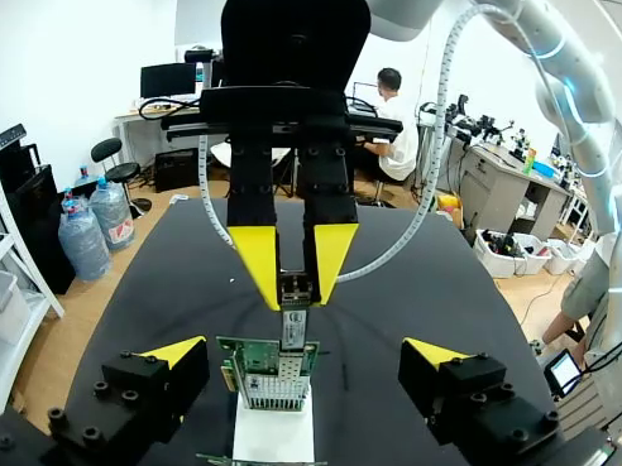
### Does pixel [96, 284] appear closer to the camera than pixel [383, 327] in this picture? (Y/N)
N.

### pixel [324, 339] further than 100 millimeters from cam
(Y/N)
Y.

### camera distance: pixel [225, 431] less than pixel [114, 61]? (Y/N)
Y.

